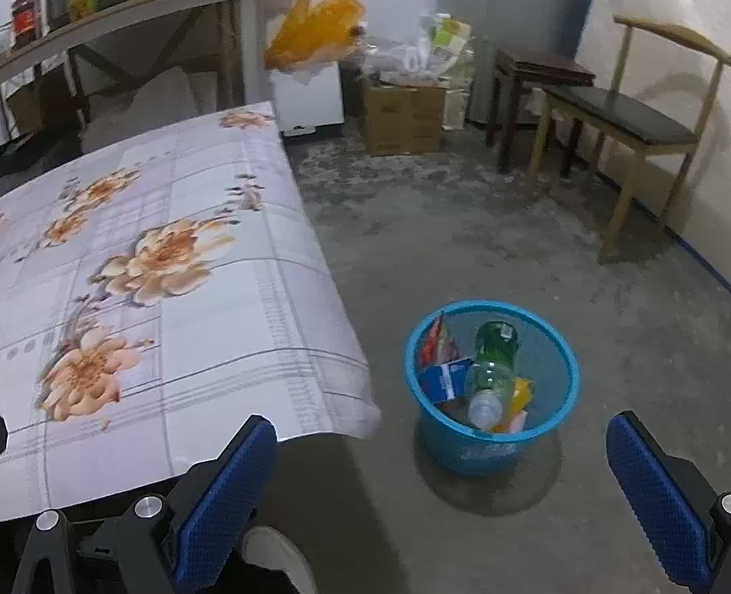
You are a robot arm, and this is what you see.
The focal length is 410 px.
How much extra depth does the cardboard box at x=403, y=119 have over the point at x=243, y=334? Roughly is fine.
1.12 m, approximately.
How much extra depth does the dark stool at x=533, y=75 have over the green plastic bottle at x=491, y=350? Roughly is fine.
0.55 m, approximately.
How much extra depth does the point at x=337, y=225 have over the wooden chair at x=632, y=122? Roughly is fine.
0.36 m, approximately.
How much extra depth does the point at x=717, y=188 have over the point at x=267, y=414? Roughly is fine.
0.65 m, approximately.
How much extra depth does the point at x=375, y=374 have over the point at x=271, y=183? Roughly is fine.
0.36 m, approximately.
